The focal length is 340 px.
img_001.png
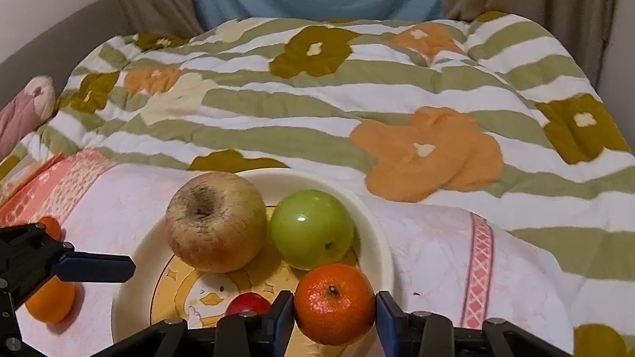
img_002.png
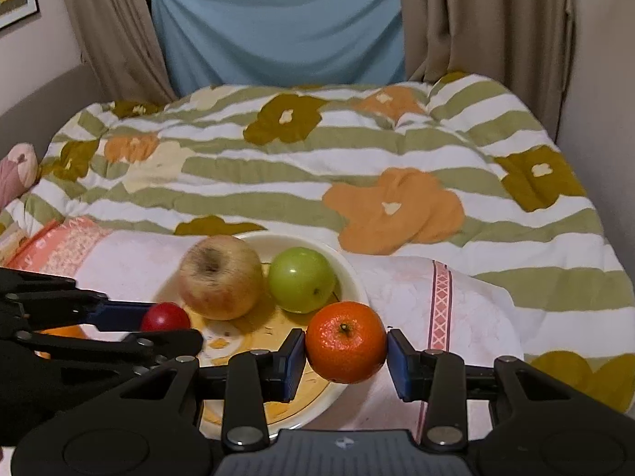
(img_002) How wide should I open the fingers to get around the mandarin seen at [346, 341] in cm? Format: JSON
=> {"value_cm": 3.2}
